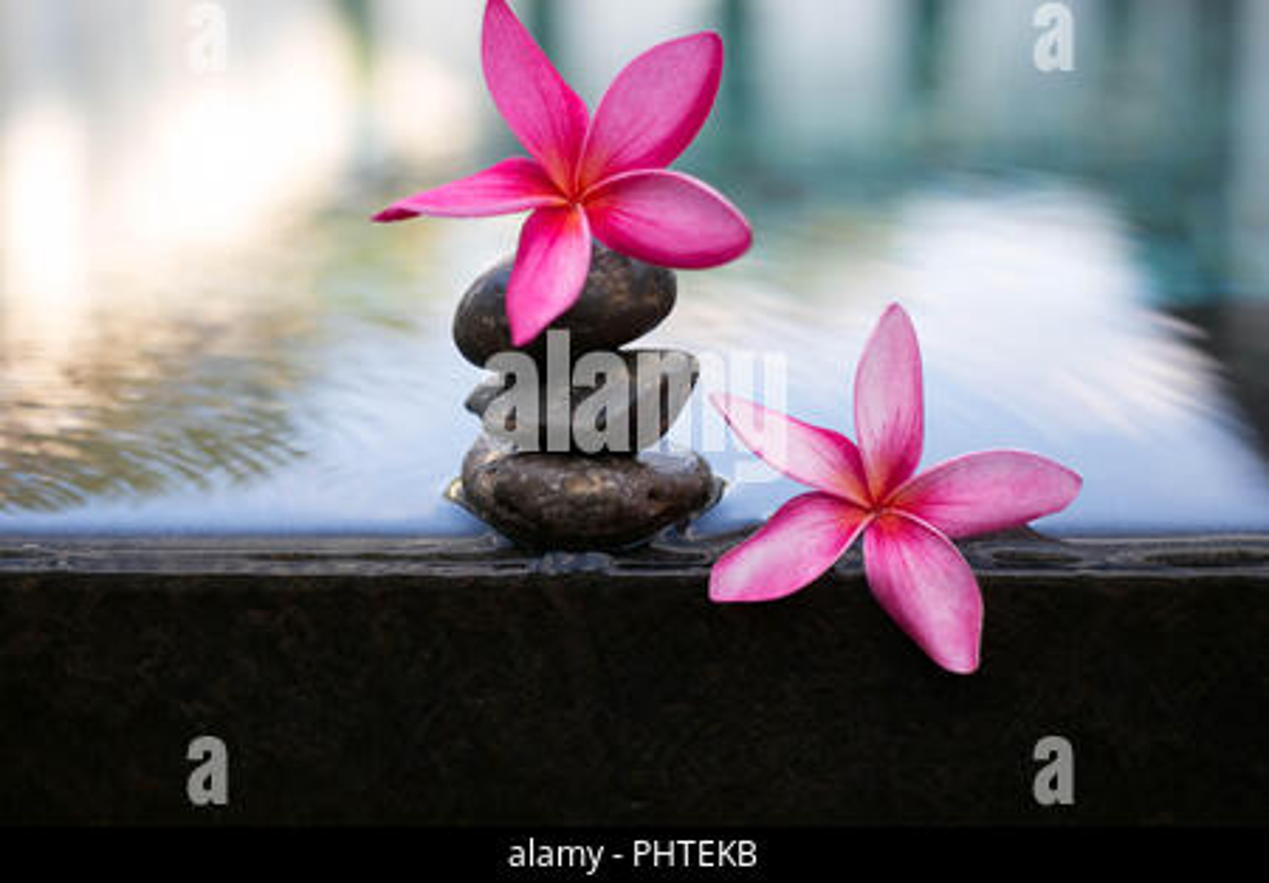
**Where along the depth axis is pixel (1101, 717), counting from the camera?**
42.5 centimetres

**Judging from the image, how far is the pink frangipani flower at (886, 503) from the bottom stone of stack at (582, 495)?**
6.5 centimetres

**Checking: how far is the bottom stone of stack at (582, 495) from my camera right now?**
42.8 centimetres

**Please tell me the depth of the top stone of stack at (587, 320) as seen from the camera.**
43.0 centimetres

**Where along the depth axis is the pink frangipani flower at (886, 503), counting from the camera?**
41.8 centimetres

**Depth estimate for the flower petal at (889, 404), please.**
41.4 centimetres

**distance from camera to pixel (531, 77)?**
41.2 centimetres

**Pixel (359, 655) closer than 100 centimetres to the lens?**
yes

